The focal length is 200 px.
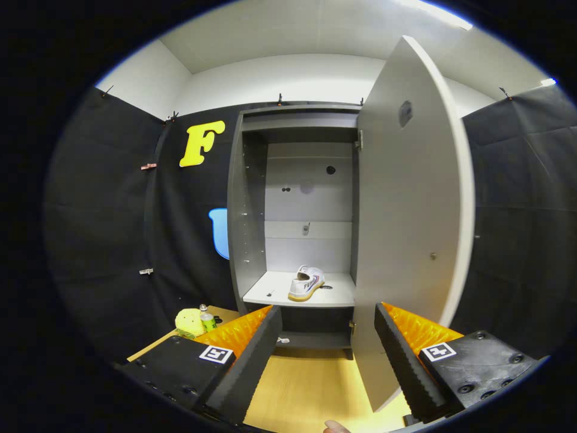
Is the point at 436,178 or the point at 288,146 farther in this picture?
the point at 288,146

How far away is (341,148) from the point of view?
752 millimetres

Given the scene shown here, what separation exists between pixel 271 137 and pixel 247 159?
152 millimetres

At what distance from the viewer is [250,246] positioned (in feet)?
2.119

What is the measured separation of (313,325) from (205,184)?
93.2 cm

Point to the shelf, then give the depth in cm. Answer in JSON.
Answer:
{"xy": [277, 294], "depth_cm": 55.5}

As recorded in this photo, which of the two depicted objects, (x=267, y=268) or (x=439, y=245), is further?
(x=267, y=268)

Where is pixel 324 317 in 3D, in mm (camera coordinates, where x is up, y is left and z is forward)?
(-459, -123, 674)

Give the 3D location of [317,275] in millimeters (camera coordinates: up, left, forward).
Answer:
(-222, -90, 613)

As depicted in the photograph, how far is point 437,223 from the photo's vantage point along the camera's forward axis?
15.4 centimetres

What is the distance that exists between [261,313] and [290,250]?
65.8cm

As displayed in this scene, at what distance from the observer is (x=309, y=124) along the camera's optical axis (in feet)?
1.801

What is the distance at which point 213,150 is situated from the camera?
40.04 inches

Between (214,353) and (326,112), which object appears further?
(326,112)

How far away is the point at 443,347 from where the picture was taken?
47mm

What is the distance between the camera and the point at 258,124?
56.7 cm

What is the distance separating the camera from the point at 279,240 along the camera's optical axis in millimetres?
792

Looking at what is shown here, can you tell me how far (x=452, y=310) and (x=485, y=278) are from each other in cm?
91.0
